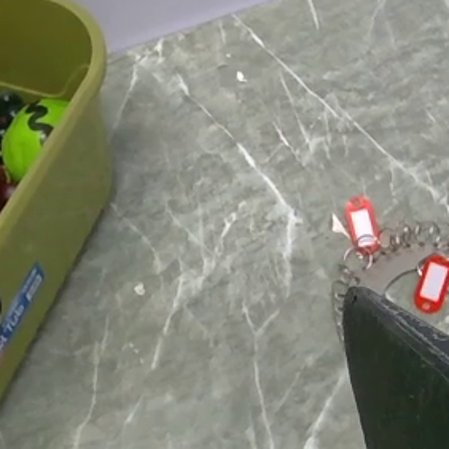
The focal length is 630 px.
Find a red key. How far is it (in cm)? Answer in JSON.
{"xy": [435, 277], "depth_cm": 49.6}
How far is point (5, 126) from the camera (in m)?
0.530
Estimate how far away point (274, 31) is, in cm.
66.7
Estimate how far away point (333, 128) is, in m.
0.592
